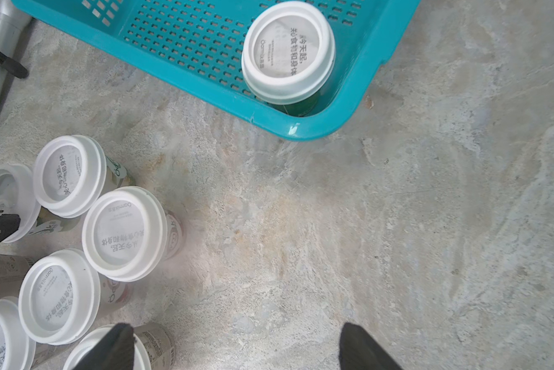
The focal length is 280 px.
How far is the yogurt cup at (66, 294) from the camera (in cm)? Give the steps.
Physical size ≈ 6.9 cm
Opposite edges: (40, 260), (90, 325)
Size in pixels = √((90 − 40)² + (325 − 260)²) = 82 px
Depth = focal length × physical size / size in pixels = 280 × 6.9 / 82 = 23.6 cm
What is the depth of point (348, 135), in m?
0.265
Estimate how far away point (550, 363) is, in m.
0.196
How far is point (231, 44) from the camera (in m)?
0.319
